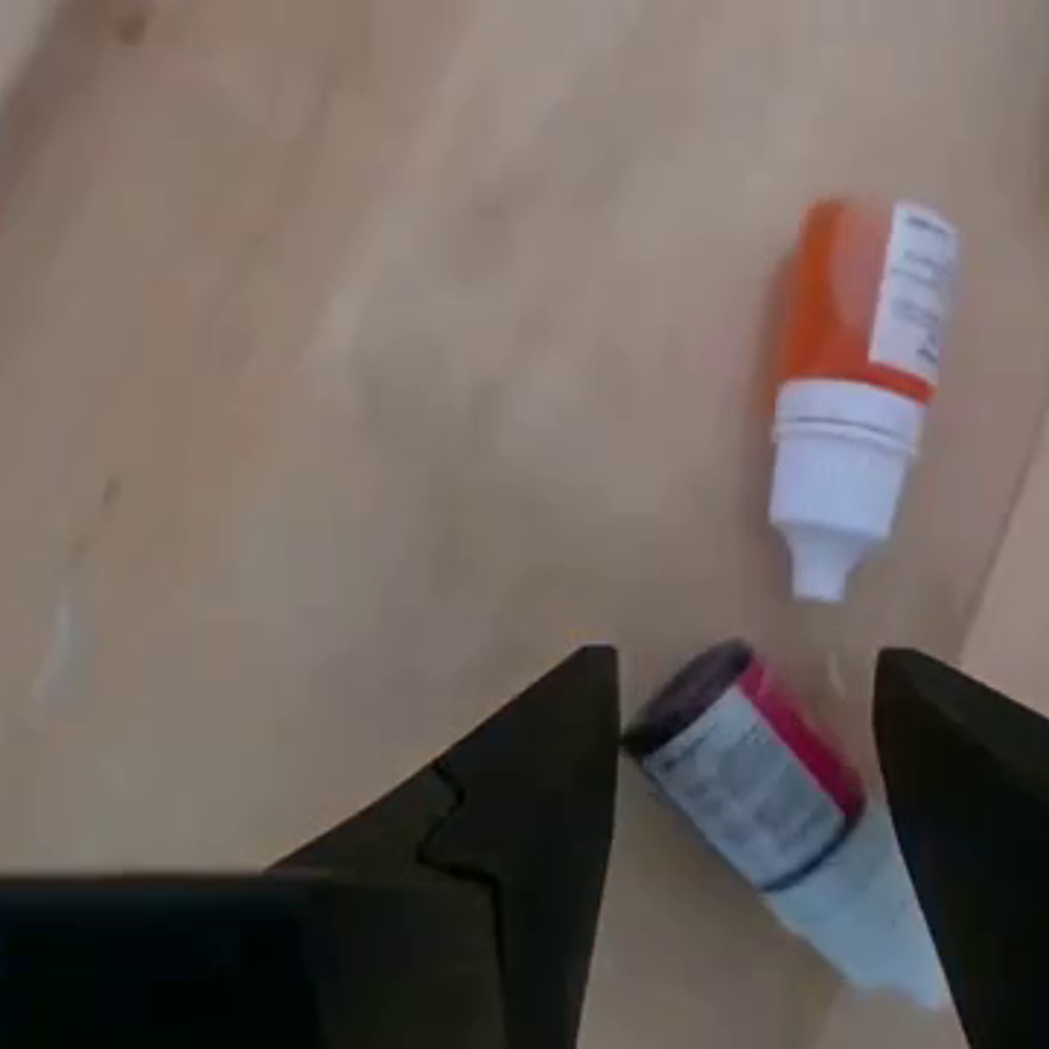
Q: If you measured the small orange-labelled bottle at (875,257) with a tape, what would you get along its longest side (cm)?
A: 4.8cm
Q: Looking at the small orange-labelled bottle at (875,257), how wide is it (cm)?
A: 1.7cm
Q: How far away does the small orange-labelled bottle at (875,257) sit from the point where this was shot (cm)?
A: 11.0cm
